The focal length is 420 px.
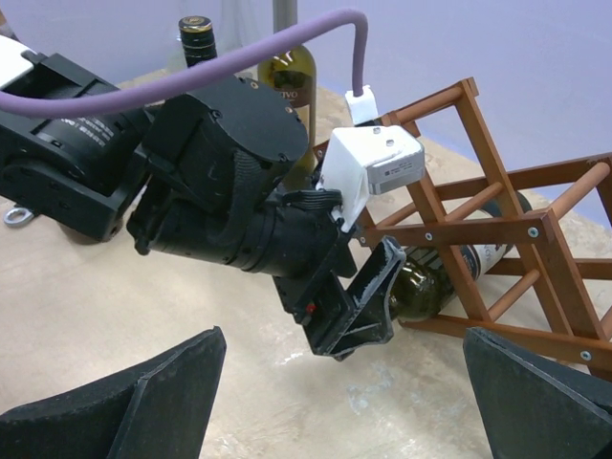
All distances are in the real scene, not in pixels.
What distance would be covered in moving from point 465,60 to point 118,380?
68.9cm

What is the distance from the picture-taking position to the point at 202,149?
0.697 ft

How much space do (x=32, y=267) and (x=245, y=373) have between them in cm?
30.9

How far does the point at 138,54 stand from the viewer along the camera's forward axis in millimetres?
890

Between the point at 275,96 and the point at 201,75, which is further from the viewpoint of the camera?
the point at 275,96

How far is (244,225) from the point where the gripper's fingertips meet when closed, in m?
0.117

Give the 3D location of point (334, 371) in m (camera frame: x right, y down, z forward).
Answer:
(0.031, 0.152, 0.440)

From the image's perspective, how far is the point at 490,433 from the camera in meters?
0.114

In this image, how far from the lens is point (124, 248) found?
565 millimetres

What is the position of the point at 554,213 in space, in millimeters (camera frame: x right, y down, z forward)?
(171, -11, 268)

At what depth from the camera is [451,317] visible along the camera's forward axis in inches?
15.73

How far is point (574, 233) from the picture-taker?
1.903ft

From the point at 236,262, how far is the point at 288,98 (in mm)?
311

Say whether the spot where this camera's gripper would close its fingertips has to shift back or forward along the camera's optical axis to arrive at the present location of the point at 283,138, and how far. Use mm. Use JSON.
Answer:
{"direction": "forward", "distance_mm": 73}

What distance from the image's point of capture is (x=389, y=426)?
1.310 feet

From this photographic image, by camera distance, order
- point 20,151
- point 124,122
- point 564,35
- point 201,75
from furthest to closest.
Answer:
point 564,35 > point 124,122 > point 20,151 > point 201,75

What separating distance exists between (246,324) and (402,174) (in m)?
0.294

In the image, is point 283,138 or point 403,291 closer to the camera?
point 283,138

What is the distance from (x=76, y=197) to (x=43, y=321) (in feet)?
1.121

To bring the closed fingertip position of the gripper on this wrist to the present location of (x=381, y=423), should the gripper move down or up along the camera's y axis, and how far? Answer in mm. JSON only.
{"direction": "down", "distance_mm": 154}

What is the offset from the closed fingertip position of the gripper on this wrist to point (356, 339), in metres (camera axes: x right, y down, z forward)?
(0.027, 0.050, 0.181)

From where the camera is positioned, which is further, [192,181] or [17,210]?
[17,210]

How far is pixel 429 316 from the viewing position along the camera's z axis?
1.337ft

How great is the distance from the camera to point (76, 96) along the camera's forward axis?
0.241m

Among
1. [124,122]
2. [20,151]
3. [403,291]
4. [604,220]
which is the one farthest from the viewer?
[604,220]

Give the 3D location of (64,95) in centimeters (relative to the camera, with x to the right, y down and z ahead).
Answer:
(-13.1, -7.3, 24.0)

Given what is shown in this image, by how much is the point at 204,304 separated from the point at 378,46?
0.547 meters
